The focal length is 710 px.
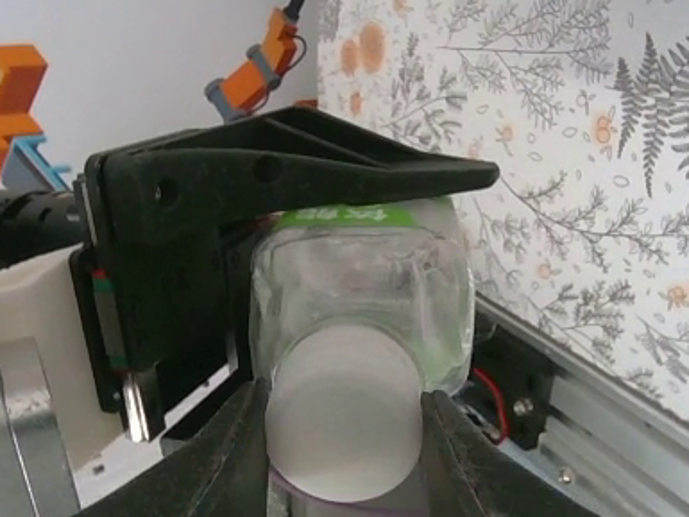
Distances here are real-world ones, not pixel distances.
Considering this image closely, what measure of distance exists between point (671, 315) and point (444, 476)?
11.45 inches

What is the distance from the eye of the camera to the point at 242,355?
0.782 feet

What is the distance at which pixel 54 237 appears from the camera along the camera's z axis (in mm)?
229

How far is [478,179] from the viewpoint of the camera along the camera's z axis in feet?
0.729

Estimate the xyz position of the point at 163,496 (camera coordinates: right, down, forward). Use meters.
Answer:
(-0.022, 0.029, 0.084)

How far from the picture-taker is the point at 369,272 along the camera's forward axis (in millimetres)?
171

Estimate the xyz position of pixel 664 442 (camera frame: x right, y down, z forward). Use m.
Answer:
(0.173, 0.100, 0.370)

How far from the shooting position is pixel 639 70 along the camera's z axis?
351 millimetres

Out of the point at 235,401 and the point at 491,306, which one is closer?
the point at 235,401

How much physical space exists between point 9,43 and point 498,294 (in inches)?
18.04

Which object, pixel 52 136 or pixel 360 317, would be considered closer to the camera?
pixel 360 317

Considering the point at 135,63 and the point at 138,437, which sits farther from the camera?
the point at 135,63

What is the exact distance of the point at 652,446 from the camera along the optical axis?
37.8 cm

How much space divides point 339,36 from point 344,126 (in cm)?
41.2

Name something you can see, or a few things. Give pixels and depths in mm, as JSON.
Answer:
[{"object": "white cap", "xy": [337, 405], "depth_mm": 140}]

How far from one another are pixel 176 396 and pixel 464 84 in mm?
333

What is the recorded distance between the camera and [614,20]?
36.0cm

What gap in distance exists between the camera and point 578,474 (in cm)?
43.3
